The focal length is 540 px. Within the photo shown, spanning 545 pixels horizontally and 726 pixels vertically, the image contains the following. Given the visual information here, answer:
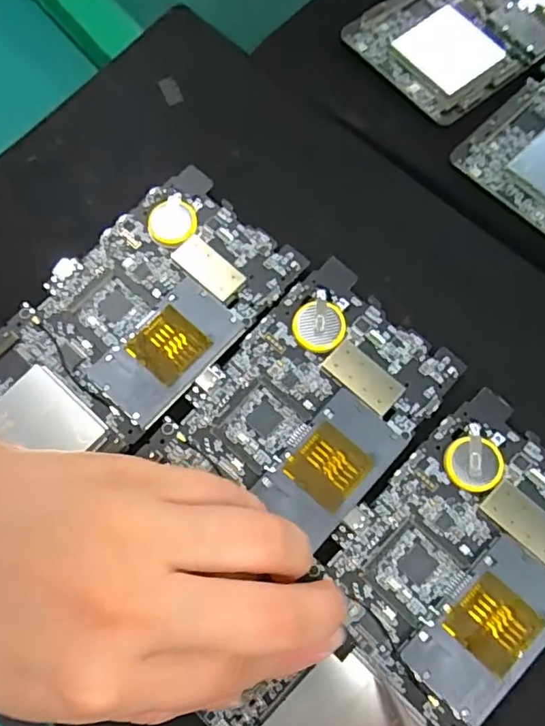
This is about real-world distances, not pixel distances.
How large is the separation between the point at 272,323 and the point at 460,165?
0.119 m

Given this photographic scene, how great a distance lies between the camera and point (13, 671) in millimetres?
126

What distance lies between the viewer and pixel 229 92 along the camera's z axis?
26.3 centimetres

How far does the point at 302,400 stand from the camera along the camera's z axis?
20.7 cm

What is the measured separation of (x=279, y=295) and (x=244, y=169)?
0.063 m

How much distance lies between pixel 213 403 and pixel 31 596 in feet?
0.315

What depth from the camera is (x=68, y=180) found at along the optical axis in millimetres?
253

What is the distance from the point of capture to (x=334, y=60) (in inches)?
10.91

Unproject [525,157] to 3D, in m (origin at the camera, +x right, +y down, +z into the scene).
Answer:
(0.111, -0.089, 0.259)

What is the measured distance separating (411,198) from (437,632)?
0.176 meters

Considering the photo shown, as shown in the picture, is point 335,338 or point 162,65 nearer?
point 335,338

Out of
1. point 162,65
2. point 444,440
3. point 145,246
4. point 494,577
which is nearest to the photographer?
point 494,577

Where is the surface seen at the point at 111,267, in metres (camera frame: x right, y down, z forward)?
(-0.067, -0.038, 0.226)

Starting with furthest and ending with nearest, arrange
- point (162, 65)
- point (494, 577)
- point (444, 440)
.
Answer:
point (162, 65) > point (444, 440) > point (494, 577)

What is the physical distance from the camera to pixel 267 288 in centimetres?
22.5

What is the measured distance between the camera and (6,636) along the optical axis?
0.413ft

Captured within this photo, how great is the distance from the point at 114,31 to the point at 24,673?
32.8 centimetres

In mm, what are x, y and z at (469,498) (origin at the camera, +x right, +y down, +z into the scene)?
(72, 50, 196)

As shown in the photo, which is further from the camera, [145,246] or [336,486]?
[145,246]

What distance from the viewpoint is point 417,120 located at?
0.880 feet

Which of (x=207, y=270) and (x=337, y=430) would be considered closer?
(x=337, y=430)

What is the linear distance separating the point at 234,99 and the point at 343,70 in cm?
5.5

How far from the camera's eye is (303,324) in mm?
213
